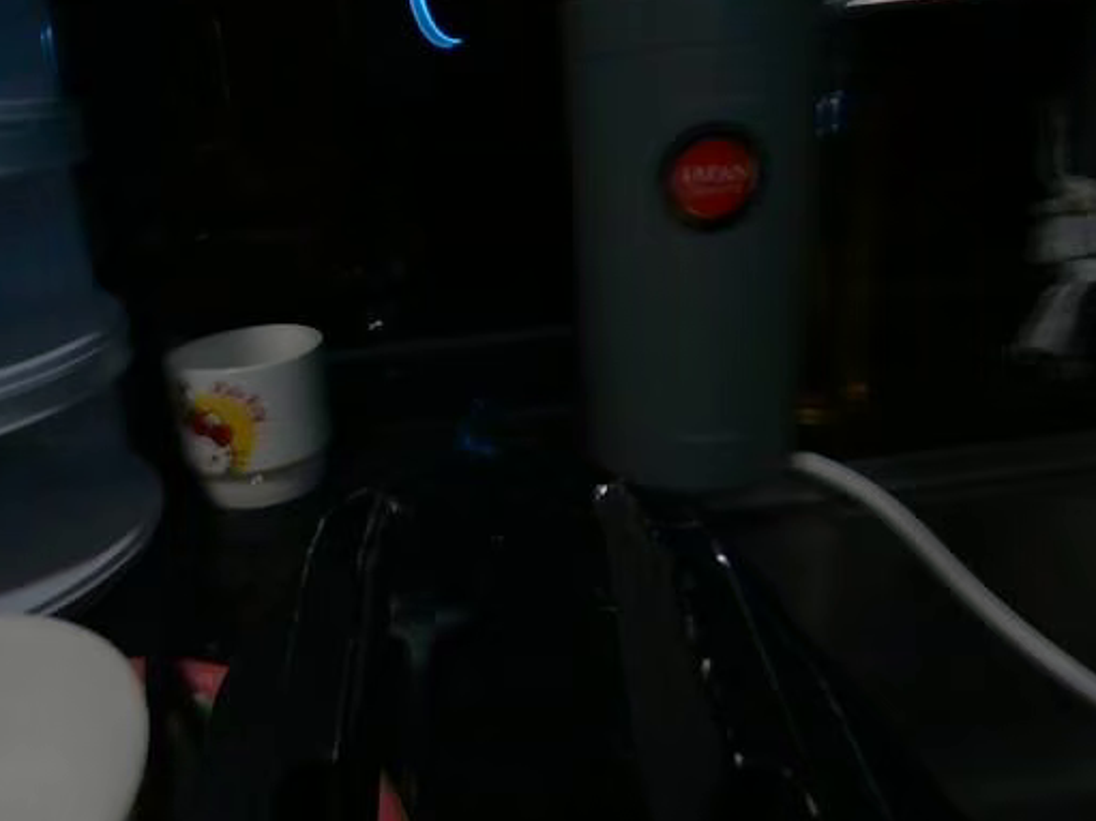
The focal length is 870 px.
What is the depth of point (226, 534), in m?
0.449
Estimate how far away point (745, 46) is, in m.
0.377
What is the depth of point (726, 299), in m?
0.409
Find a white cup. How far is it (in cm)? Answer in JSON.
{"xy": [247, 384], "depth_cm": 44.4}
